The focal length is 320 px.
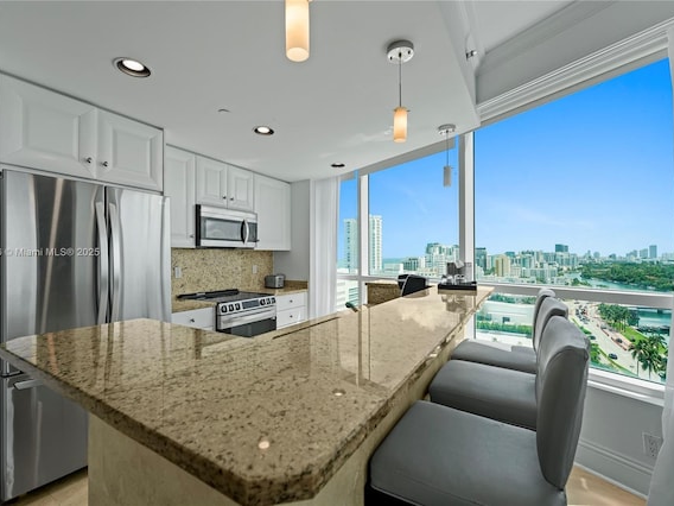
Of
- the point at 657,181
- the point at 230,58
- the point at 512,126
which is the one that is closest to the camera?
the point at 230,58

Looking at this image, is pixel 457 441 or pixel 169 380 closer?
pixel 169 380

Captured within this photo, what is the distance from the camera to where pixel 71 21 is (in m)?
1.34

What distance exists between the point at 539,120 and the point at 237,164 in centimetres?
281

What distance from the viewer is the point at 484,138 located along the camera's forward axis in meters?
2.89

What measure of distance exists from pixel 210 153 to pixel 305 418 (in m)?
3.16

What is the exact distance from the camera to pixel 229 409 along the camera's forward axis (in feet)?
1.53

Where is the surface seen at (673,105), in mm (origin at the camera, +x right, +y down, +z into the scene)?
(1701, -749, 1685)

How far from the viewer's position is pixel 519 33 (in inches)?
88.3

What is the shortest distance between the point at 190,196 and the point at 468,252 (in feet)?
8.65

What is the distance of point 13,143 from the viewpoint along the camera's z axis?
1.69m

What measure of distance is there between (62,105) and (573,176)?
3.42 meters

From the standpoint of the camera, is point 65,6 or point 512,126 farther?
point 512,126

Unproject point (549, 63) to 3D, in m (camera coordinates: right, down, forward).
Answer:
(1.39, -1.24, 2.15)

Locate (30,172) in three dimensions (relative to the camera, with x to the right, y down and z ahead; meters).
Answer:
(-1.73, -0.45, 1.76)

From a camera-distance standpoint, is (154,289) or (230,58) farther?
(154,289)

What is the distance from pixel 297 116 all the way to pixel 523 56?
163 cm

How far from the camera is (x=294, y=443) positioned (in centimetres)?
38

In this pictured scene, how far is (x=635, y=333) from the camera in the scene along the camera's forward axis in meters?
2.05

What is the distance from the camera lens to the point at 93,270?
192cm

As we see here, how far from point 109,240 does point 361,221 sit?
277 centimetres

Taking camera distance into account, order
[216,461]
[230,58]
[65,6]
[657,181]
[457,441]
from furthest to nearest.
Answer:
[657,181], [230,58], [65,6], [457,441], [216,461]

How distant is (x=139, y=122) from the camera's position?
231cm
